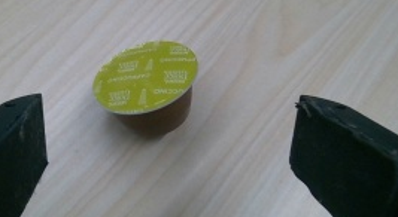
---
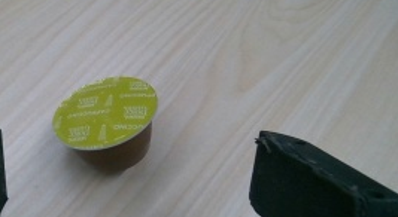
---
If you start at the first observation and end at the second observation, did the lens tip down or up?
Up.

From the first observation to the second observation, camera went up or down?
Up.

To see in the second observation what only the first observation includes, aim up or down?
Down.

